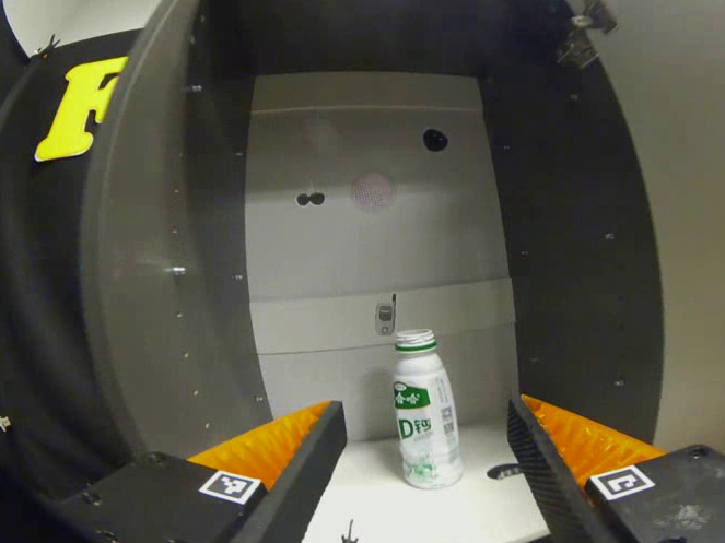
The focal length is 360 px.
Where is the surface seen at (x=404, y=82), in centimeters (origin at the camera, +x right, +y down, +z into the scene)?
(5.7, -34.6, 48.6)

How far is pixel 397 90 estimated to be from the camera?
48.7 centimetres

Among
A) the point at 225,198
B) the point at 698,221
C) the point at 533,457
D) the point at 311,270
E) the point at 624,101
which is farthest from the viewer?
the point at 311,270

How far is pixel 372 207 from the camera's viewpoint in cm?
48.1

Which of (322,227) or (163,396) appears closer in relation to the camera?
(163,396)

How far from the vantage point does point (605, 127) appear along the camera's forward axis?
0.754 feet

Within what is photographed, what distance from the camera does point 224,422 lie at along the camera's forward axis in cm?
27.5

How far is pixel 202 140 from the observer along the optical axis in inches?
11.10

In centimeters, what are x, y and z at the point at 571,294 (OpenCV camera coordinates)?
(23.0, 3.4, 33.9)

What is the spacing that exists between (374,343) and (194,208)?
0.31 meters

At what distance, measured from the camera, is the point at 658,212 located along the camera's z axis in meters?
0.18

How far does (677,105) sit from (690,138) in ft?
0.09

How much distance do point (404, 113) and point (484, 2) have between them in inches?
9.89

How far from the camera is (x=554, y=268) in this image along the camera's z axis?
0.37 metres

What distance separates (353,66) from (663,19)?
0.44 m

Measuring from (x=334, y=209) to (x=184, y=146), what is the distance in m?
0.26

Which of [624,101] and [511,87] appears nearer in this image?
[624,101]

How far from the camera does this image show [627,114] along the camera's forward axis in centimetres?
18.6

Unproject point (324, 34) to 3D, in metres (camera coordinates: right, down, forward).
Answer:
(-0.064, -0.334, 0.346)

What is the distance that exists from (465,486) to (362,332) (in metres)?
0.27

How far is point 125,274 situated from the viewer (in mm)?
163

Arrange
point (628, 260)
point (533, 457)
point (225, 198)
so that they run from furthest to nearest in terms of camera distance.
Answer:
1. point (225, 198)
2. point (628, 260)
3. point (533, 457)

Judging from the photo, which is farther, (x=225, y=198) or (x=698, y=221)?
(x=225, y=198)
